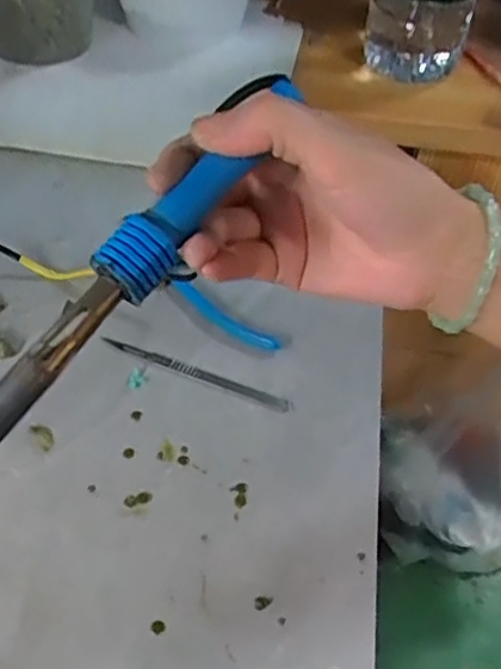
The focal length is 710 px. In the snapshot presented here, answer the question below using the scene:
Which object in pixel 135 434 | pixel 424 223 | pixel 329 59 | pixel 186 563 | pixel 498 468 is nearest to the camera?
pixel 424 223

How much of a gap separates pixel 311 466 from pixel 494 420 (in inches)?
23.38

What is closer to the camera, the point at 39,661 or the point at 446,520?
the point at 39,661

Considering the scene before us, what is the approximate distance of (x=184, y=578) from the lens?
0.39m

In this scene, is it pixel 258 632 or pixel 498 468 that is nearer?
pixel 258 632

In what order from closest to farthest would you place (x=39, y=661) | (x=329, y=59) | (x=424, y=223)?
(x=424, y=223) → (x=39, y=661) → (x=329, y=59)

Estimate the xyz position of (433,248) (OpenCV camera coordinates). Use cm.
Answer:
(7.8, -3.6, 30.5)

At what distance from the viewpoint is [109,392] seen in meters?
0.48

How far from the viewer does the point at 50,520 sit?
16.34 inches

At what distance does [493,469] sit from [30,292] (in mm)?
712

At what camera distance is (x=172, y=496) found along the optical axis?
1.395ft

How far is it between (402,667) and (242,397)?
712 millimetres

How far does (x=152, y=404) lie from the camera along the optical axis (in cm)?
47.4

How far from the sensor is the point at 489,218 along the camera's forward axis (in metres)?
0.31

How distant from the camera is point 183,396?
480 millimetres

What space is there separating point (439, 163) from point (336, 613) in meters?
0.55

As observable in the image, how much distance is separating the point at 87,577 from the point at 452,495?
2.408ft

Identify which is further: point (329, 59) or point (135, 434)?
point (329, 59)

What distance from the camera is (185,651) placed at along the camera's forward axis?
0.36 metres

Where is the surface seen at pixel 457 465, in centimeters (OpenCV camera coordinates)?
(29.8, 18.9, 99.6)

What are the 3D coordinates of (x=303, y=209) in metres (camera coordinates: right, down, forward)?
(0.025, -0.057, 0.333)

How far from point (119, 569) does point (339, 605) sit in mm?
125

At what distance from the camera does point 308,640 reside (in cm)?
36.4
